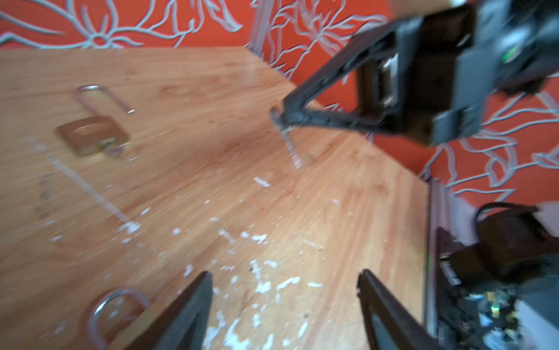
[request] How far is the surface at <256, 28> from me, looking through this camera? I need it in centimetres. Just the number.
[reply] 69.5
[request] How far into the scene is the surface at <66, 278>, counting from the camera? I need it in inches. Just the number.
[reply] 6.8
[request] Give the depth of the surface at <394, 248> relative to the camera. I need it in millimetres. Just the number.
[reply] 342
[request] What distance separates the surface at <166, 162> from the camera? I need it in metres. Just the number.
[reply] 0.283
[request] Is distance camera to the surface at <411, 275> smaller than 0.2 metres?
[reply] No
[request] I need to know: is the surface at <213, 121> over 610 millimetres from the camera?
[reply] No
